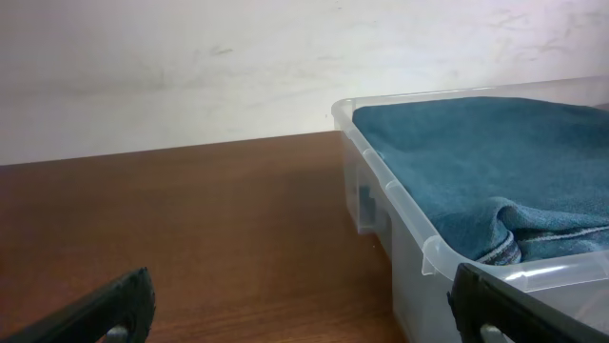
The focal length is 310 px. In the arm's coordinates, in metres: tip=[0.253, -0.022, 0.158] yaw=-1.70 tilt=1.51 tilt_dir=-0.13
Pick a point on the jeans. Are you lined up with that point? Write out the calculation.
Jeans: pixel (476, 151)
Going straight down, the gripper lands: below the image
Error right in the image ≈ 0.155 m
Error up in the image ≈ 0.190 m
Image right, in the arm's axes = (cos(yaw), sin(yaw)) = (cos(-1.70), sin(-1.70)) = (-0.129, -0.992)
Image up, in the arm's axes = (-sin(yaw), cos(yaw)) = (0.992, -0.129)
Move = error right × image right + error up × image up = 0.155 × (-0.129, -0.992) + 0.190 × (0.992, -0.129) = (0.168, -0.178) m
Goal = tip + move = (0.253, -0.022) + (0.168, -0.178) = (0.421, -0.200) m
Length of the move = √(0.168² + (-0.178)²) = 0.245 m
Lined up (within 0.02 m)? 0.245 ≥ 0.02, so no
